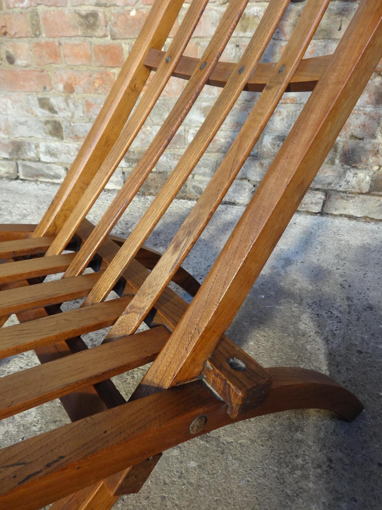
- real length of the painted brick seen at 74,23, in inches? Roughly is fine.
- 8in
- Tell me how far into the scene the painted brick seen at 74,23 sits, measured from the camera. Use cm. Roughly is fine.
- 194cm
